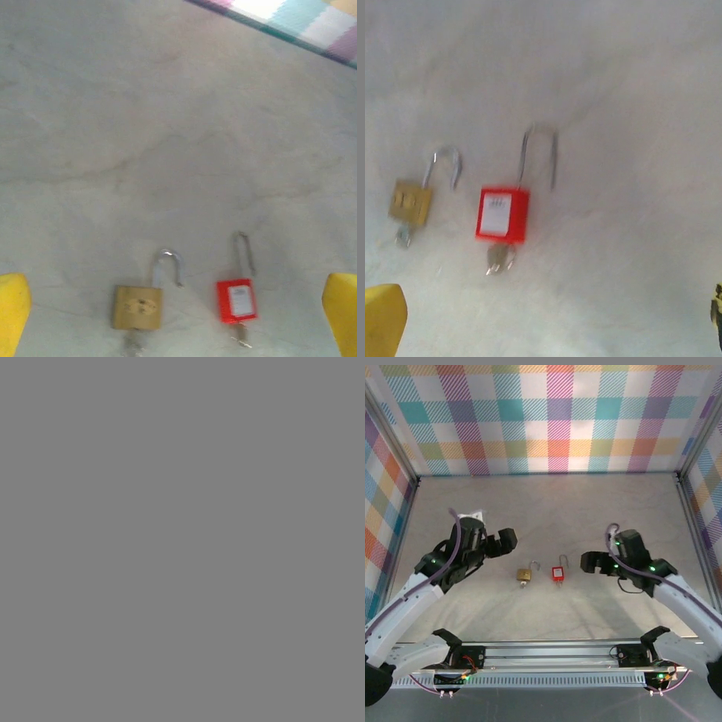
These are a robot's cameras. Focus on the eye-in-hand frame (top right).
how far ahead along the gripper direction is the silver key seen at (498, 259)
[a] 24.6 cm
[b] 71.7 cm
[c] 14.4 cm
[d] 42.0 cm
c
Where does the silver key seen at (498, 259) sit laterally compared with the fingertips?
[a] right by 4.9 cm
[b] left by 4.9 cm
b
